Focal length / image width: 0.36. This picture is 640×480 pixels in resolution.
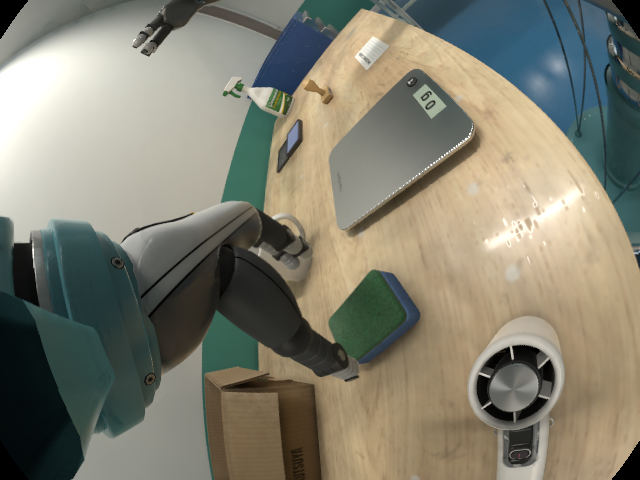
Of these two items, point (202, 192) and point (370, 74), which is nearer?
point (370, 74)

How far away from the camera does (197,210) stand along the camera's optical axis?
0.576 meters

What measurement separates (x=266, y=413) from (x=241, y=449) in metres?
0.065

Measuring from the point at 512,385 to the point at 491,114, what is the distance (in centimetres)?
23.3

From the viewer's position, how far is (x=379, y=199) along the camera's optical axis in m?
0.256

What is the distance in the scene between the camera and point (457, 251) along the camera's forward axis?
17.9 centimetres

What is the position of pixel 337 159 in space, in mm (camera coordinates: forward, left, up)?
(357, -29, 132)

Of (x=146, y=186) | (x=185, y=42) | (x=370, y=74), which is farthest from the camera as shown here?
(x=185, y=42)

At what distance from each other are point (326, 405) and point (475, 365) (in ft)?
0.827

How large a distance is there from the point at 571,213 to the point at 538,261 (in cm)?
4.7

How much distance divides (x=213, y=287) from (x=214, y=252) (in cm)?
1.3

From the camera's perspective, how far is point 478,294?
152mm

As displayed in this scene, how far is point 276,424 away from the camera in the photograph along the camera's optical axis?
21.9 centimetres

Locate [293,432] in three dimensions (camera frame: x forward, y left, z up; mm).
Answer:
(240, 38, -273)

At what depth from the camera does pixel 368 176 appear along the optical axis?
0.281m

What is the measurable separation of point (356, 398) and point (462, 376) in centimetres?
13.8

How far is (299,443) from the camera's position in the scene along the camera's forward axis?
0.768ft

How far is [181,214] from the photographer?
541 millimetres

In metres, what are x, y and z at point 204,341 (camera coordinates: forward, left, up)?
(0.444, 0.267, -0.235)

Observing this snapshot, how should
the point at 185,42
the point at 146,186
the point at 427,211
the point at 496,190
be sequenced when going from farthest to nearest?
the point at 185,42 → the point at 146,186 → the point at 427,211 → the point at 496,190

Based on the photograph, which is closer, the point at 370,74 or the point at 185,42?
the point at 370,74

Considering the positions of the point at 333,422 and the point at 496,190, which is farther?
the point at 333,422

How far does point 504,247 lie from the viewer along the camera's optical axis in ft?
0.463
